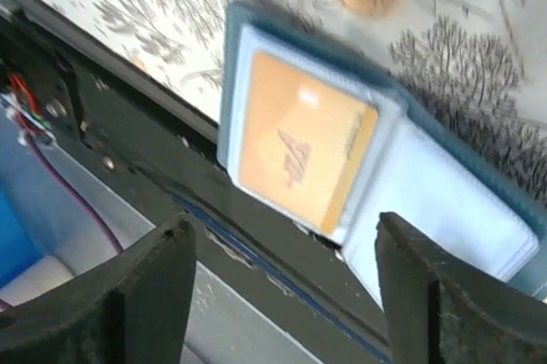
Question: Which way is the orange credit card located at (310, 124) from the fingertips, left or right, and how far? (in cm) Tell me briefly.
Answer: Just about 1.0 cm right.

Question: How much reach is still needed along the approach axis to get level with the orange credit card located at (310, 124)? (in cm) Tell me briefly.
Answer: Something like 6.9 cm.

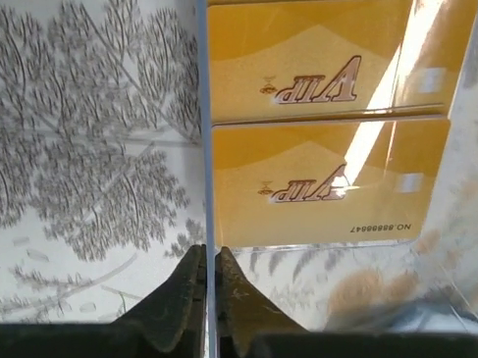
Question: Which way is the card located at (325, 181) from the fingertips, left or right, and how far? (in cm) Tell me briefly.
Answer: Just about 5.0 cm right.

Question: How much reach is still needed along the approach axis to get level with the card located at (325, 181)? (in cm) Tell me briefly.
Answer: Something like 4.3 cm.

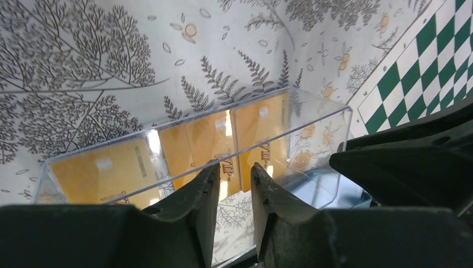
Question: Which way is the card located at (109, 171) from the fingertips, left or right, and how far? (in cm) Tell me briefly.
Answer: Just about 8.2 cm left.

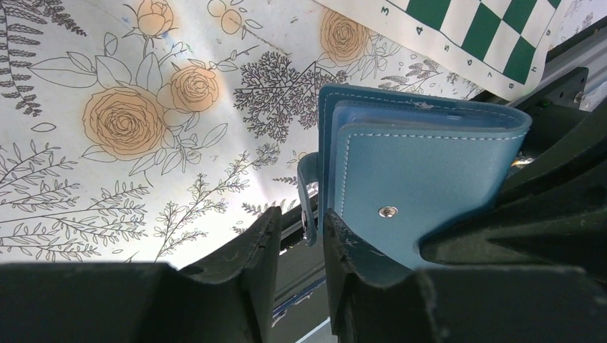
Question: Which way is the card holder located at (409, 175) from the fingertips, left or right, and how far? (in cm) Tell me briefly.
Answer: Just about 4.5 cm right.

